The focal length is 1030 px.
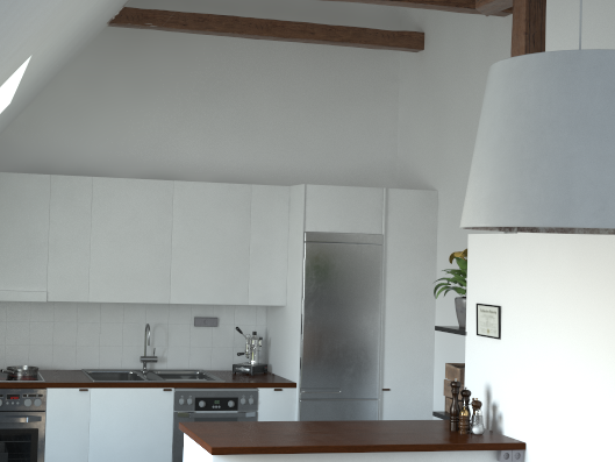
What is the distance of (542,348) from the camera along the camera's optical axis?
5.38 m

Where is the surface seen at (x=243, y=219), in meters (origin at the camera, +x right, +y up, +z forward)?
(-0.48, 0.09, 7.71)

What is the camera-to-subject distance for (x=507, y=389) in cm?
568

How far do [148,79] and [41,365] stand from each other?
2348 millimetres

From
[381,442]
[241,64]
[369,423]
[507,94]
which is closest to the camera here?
[507,94]

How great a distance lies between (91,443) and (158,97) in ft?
8.87

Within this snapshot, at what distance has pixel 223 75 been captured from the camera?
26.7 ft

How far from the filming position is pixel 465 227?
3213 millimetres

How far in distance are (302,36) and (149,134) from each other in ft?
4.59

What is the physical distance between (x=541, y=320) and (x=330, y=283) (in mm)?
2427

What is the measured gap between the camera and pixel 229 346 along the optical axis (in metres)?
8.14

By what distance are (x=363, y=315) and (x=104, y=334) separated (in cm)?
197

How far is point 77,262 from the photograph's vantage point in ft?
23.9

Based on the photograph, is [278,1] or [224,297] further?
[278,1]

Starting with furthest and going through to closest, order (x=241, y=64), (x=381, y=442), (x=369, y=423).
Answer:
(x=241, y=64), (x=369, y=423), (x=381, y=442)

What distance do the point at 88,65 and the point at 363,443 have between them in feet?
13.1

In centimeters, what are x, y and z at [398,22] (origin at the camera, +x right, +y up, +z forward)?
(75, 173, 866)

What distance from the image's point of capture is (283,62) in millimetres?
8317

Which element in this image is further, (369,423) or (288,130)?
(288,130)

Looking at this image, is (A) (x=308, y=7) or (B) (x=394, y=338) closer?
(B) (x=394, y=338)

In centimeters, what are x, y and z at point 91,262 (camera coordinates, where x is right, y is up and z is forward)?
(-156, -23, 732)

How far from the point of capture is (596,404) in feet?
16.2

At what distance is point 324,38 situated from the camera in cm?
797
